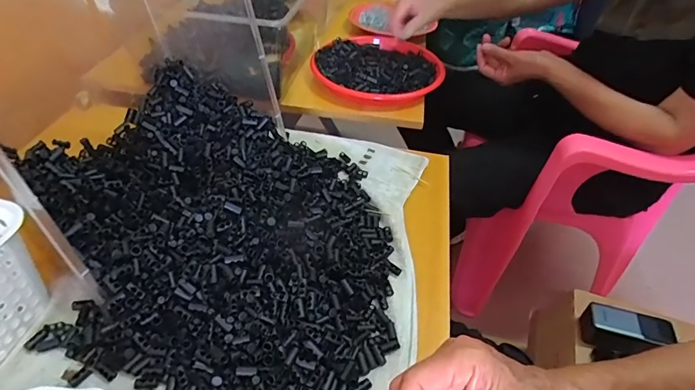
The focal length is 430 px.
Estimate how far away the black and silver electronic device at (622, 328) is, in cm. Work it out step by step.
Edges: (580, 336), (672, 324)
Actual size ≈ 15.6 cm
Apparent size = √((672 − 580)² + (336 − 324)²) = 93 px
Distance = focal length × actual size / apparent size = 430 × 15.6 / 93 = 72.1 cm
